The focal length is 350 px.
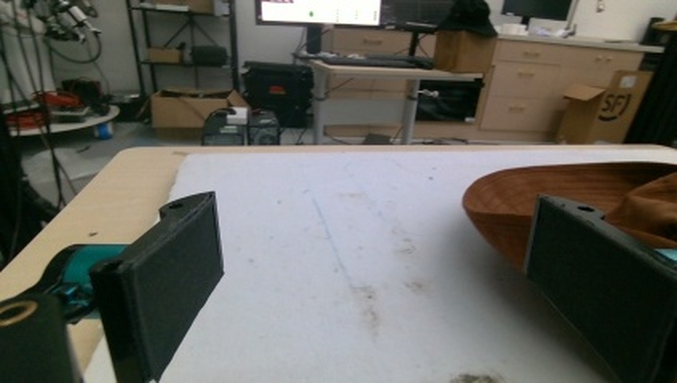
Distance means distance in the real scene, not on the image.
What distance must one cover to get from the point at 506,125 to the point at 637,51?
3.934ft

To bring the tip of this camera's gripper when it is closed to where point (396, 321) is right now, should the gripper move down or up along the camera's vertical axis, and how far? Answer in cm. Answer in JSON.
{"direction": "down", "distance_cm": 6.8}

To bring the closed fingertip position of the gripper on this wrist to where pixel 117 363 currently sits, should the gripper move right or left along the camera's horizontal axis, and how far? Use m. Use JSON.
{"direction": "left", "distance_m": 0.049}

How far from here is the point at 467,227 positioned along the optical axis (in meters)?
0.305

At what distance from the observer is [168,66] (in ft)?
9.324

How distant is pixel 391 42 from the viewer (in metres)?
2.556

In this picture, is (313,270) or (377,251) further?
(377,251)

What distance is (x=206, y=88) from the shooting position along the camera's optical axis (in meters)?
2.951

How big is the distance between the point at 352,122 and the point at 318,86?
0.299 m

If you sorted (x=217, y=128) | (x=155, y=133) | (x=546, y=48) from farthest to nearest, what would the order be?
(x=546, y=48)
(x=155, y=133)
(x=217, y=128)

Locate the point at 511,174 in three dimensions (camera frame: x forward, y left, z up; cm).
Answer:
(32.9, -16.5, 1.6)

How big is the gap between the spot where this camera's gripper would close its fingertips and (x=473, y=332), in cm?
12.9

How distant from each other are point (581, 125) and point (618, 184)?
2.910 meters

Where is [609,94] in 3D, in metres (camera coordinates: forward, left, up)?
(2.515, -1.979, 0.707)

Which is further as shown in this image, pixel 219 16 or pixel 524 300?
pixel 219 16

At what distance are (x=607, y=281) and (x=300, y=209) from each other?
0.257 m

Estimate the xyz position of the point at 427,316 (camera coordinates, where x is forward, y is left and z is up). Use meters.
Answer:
(0.205, -0.052, -0.074)

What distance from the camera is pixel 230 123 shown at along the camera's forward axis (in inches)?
61.50

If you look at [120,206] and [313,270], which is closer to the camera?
[313,270]

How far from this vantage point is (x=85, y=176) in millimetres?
1782

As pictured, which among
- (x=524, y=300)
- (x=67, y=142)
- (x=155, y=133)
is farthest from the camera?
(x=155, y=133)

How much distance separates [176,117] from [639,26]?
13.344 ft

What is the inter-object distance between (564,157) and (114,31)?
322.2cm

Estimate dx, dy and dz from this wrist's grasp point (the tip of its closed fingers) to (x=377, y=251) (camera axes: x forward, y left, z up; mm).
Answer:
(149, -20, -38)

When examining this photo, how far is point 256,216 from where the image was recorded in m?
0.298

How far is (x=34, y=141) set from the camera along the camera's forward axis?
214.9 cm

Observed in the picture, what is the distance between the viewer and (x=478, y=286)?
233 mm
